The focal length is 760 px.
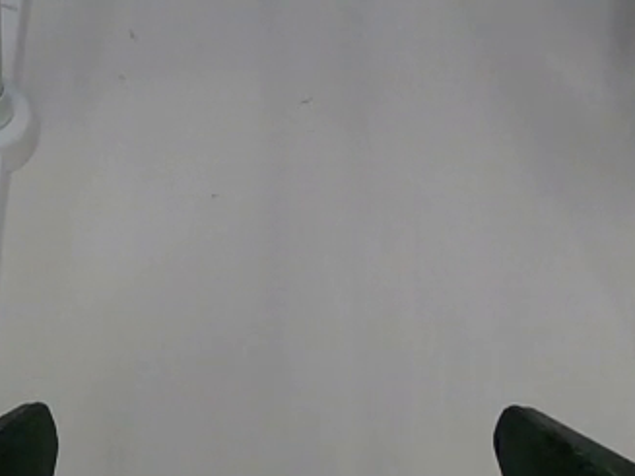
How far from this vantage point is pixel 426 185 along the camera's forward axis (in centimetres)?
53.9

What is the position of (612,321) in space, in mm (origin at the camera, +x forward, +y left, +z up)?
(525, -204, -58)

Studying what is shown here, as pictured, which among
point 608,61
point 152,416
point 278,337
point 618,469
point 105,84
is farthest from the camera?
point 608,61

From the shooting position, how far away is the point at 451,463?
437mm

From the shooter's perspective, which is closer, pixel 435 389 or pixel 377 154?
pixel 435 389

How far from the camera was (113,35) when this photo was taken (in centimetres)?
52.9

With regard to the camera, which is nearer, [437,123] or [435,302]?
[435,302]

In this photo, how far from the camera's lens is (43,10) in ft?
1.71

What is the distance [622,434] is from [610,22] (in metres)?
0.38

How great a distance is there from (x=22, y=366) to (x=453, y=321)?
26.3 cm

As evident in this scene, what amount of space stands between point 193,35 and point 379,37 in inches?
5.71

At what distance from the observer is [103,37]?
0.53 m

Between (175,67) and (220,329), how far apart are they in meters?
0.20

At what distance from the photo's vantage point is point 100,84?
505 millimetres

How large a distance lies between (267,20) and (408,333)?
259 millimetres

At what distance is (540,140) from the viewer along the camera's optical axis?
23.38 inches

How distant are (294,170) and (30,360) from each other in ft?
0.69

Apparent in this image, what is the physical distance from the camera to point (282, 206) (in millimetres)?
496

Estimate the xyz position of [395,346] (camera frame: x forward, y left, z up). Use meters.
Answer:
(0.466, -0.048, -0.068)

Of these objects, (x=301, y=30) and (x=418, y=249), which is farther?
(x=301, y=30)

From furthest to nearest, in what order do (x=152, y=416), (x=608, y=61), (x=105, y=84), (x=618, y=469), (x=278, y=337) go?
(x=608, y=61), (x=105, y=84), (x=278, y=337), (x=152, y=416), (x=618, y=469)

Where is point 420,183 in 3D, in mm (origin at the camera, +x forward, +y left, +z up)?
(538, -71, 37)

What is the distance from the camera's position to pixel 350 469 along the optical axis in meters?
0.42
